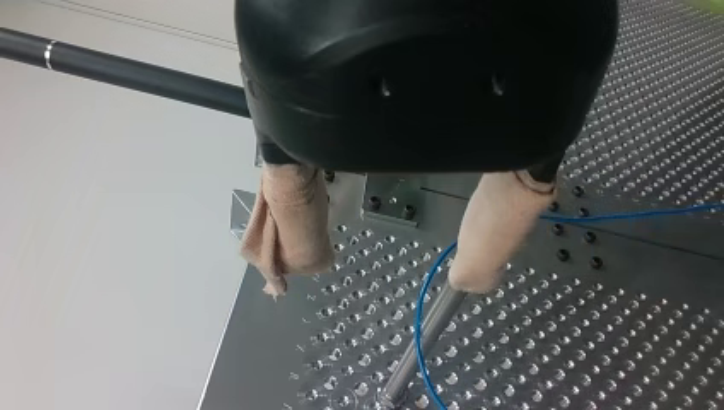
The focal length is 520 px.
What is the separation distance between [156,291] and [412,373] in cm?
85.3

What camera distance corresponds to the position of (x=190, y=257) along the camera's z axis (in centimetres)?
108.7

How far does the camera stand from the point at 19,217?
108.3cm

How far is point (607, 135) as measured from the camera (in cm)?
59.9

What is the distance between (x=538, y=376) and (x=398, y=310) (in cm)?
10.7

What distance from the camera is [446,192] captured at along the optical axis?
469 mm

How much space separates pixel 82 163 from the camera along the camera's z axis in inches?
47.55

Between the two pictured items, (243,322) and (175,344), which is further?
(175,344)

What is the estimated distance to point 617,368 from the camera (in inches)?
15.09

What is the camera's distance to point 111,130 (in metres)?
1.29

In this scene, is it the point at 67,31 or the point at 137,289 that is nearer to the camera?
the point at 137,289

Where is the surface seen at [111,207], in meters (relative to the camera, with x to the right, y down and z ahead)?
(-0.560, -0.030, 1.138)

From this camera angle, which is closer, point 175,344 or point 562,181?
point 562,181

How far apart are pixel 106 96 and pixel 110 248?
1.677ft

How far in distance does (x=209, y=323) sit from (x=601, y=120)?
75.5 cm

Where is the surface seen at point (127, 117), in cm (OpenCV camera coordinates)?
(-61.5, -26.6, 133.1)

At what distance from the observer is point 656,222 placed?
51.0cm
